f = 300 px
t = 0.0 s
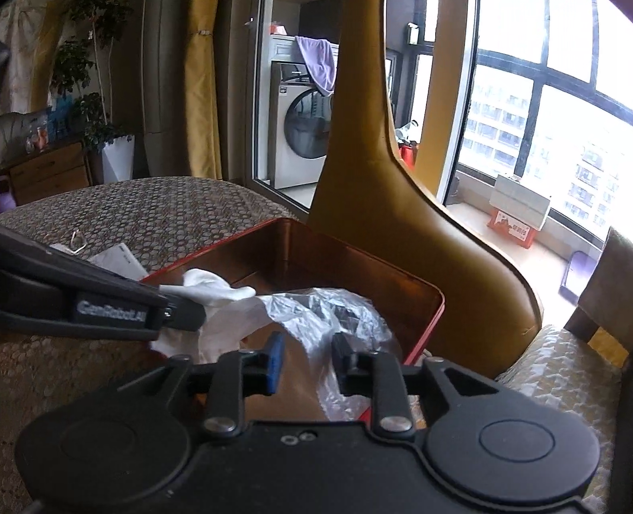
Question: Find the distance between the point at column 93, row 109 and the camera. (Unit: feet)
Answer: approx. 4.1 ft

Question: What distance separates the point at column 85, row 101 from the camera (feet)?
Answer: approx. 3.9 ft

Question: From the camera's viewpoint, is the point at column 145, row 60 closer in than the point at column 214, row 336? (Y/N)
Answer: N

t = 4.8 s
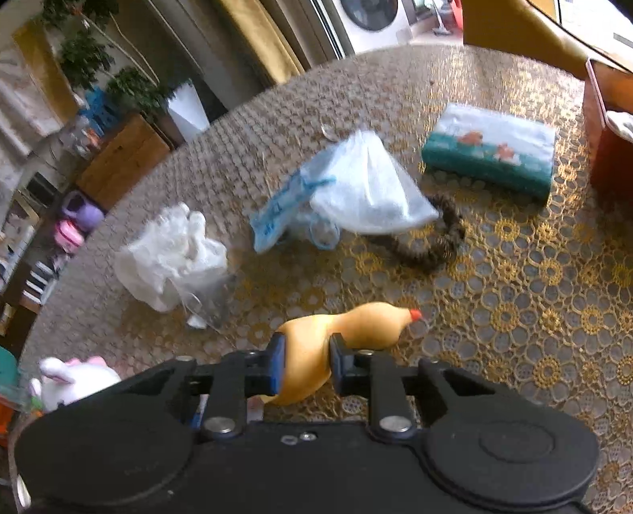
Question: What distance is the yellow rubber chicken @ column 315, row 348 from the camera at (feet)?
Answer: approx. 0.4 ft

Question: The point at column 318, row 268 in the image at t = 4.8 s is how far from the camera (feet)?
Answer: approx. 0.8 ft

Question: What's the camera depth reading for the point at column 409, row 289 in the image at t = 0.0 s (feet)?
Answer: approx. 0.8 ft

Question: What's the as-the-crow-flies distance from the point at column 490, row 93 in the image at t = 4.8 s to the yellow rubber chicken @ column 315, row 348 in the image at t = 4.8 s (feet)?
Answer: approx. 1.2 ft

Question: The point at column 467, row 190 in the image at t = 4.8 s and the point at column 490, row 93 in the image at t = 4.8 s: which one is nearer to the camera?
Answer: the point at column 467, row 190 in the image at t = 4.8 s

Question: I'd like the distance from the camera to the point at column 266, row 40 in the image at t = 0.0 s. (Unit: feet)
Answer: approx. 4.1 ft

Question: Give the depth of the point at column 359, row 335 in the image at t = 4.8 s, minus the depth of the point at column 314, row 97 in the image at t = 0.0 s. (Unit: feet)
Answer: -5.0 ft

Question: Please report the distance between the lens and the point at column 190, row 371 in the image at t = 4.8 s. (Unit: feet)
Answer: approx. 0.3 ft

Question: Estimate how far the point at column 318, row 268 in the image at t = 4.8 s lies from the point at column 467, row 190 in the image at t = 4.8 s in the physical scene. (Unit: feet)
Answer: approx. 0.5 ft

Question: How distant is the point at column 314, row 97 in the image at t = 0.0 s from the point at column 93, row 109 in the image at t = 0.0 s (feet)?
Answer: approx. 4.5 ft

